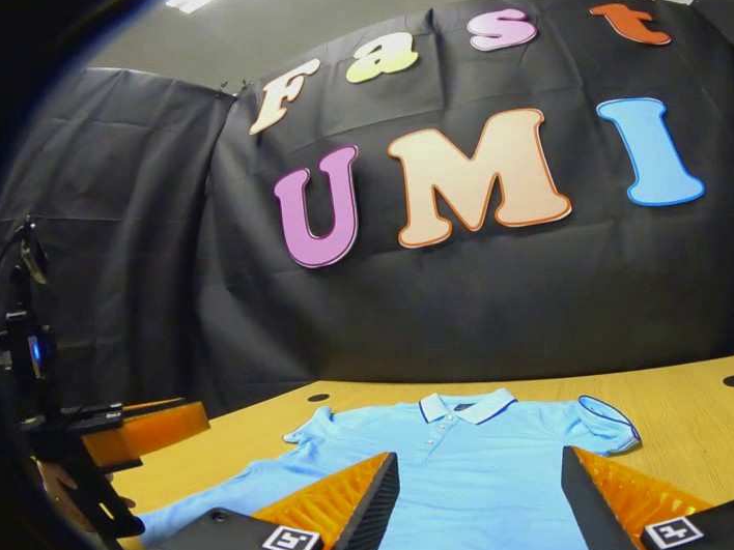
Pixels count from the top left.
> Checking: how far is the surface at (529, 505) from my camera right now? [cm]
20.7 centimeters
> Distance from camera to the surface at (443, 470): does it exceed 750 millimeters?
No
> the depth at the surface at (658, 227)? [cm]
44.4 centimeters
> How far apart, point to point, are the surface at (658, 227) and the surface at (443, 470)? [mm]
614 millimeters
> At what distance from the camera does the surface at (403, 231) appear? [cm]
71.1 centimeters
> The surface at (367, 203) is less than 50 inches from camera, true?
Yes
